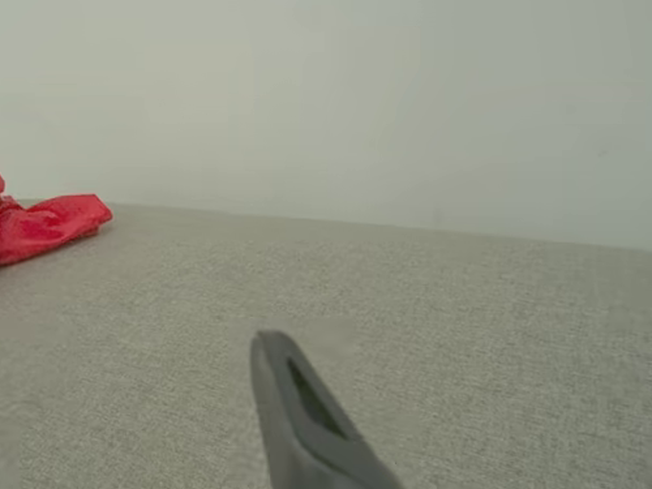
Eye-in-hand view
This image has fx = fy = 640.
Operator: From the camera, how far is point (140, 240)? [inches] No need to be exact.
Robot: About 18 inches.
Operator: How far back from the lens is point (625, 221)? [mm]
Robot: About 596 millimeters.
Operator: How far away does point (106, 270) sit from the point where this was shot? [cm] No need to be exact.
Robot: About 41 centimeters.
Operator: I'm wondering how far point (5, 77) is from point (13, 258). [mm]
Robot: About 441 millimeters.
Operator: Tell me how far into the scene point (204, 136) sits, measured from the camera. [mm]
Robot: About 700 millimeters.
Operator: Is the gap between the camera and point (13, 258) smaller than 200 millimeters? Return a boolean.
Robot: False
